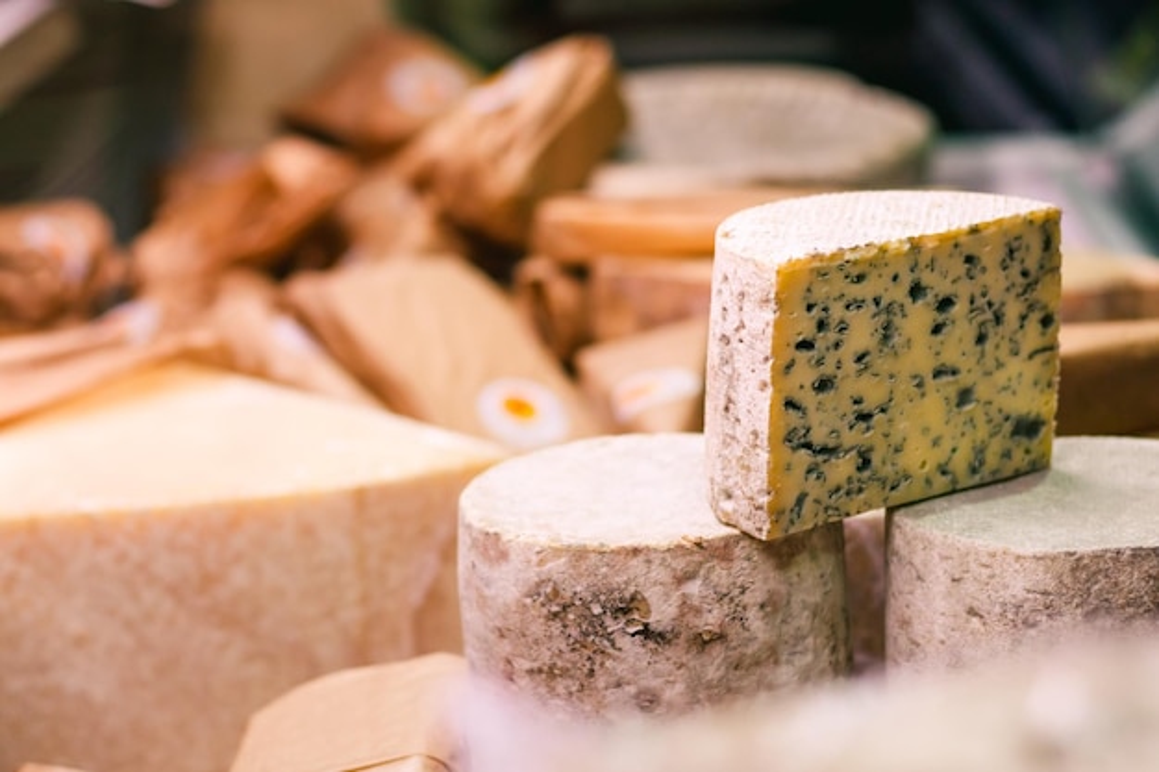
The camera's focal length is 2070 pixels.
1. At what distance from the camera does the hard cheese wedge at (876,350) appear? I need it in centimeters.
Roughly 93.7 centimeters.
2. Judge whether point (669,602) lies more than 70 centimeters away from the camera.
Yes.
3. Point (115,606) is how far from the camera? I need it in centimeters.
Somewhere near 116.6 centimeters.
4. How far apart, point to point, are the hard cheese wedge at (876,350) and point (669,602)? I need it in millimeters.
Around 148 millimeters, point to point.
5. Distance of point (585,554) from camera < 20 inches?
No.
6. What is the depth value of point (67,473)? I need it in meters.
Somewhere near 1.226 meters.
